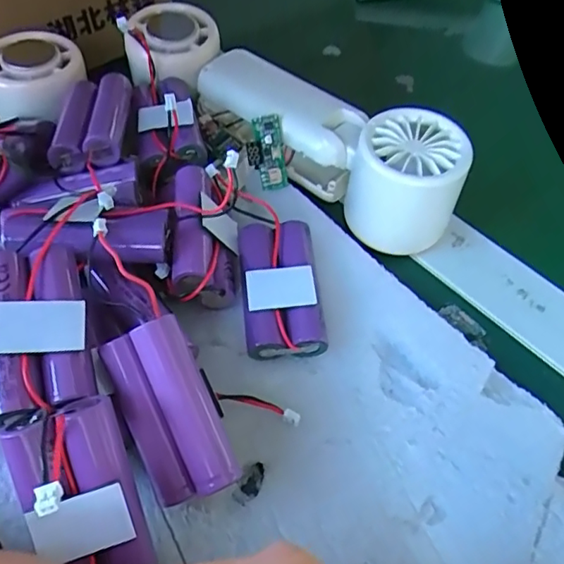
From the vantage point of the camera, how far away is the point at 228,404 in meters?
0.234

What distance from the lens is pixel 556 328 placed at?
27.1cm

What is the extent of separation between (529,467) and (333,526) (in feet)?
0.266

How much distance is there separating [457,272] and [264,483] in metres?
0.148

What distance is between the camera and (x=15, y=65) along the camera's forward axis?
12.17 inches

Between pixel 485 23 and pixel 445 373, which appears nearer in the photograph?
pixel 445 373

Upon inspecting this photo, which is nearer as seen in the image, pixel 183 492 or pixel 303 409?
pixel 183 492

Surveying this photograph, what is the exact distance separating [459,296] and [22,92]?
262mm

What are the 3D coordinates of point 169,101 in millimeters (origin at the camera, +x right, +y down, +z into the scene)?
(-55, -88, 270)

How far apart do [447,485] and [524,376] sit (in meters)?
0.071

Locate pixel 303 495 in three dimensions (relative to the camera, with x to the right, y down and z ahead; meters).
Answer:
(0.008, 0.084, 0.218)

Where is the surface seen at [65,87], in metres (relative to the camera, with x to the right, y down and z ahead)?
(-0.120, -0.108, 0.308)

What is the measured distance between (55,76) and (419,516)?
0.954ft

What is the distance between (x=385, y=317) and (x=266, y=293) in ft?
0.198

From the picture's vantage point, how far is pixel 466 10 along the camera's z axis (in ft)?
1.634

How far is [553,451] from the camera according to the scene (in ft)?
0.730

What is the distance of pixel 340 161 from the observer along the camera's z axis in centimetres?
29.6

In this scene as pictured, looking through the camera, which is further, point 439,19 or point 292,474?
point 439,19

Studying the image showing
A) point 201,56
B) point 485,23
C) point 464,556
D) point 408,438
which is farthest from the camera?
point 485,23

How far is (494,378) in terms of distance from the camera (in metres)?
0.245

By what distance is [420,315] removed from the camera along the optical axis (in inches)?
10.48

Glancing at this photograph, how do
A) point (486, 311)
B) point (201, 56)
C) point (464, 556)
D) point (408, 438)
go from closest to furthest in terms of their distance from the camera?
point (464, 556) < point (408, 438) < point (486, 311) < point (201, 56)

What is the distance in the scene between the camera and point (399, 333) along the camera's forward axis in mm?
260
